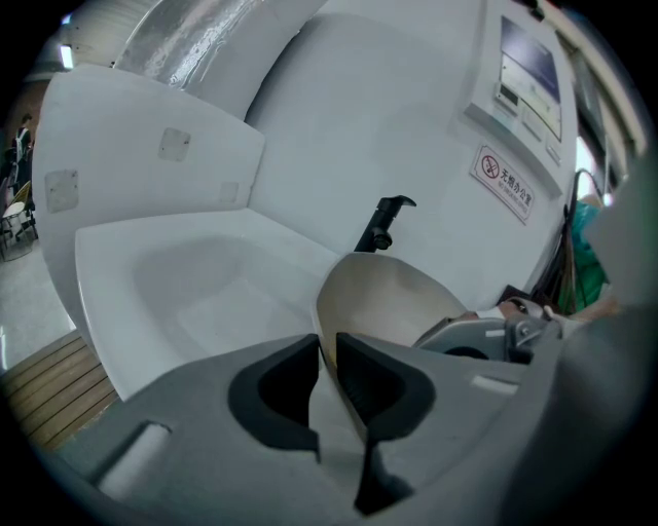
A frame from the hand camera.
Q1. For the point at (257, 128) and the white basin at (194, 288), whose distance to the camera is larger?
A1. point at (257, 128)

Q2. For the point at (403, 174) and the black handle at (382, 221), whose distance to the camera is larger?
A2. point at (403, 174)

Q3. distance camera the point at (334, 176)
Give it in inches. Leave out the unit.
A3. 14.6

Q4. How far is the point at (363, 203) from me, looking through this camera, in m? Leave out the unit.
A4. 0.374

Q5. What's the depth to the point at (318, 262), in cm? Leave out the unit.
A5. 33.1

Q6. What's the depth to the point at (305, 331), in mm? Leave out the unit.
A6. 281

